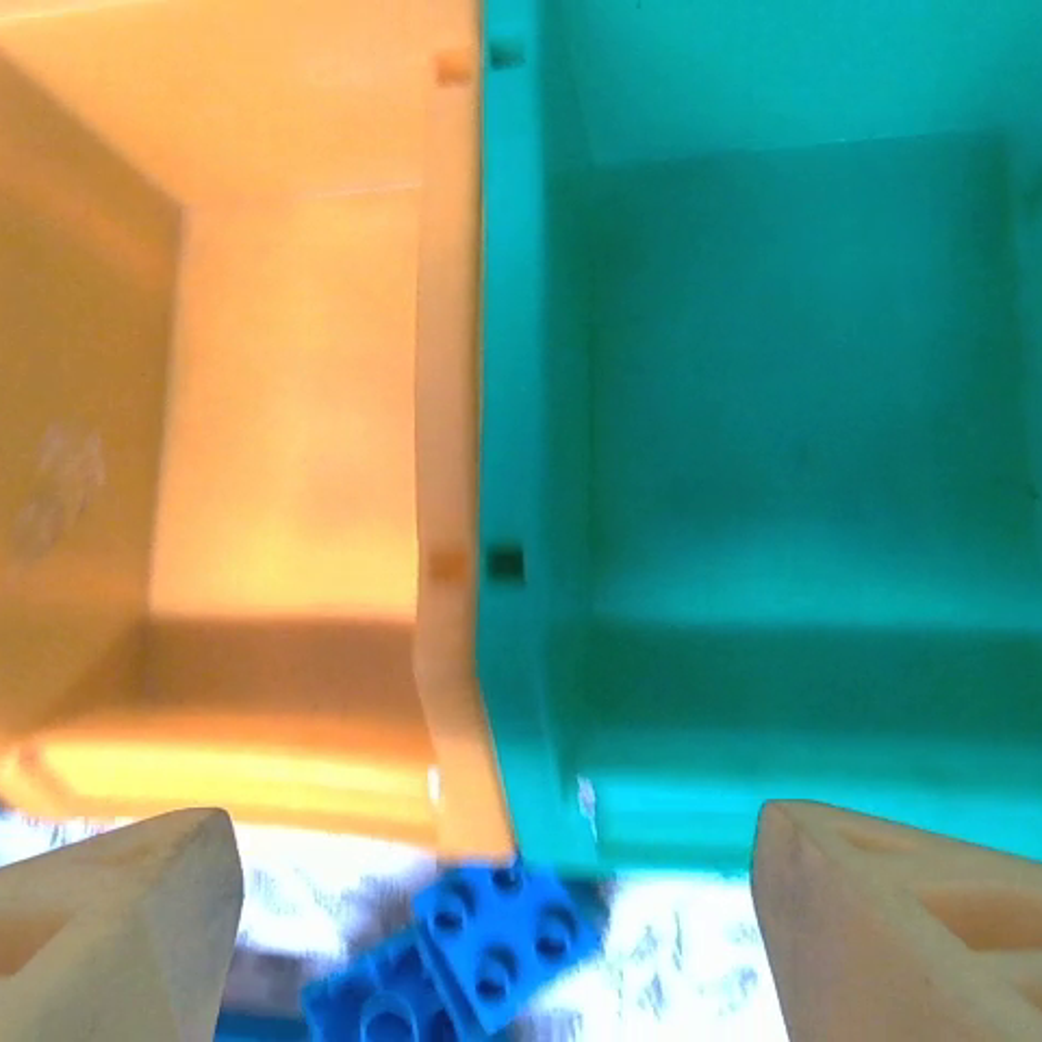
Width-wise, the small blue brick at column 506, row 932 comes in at 3 centimetres.
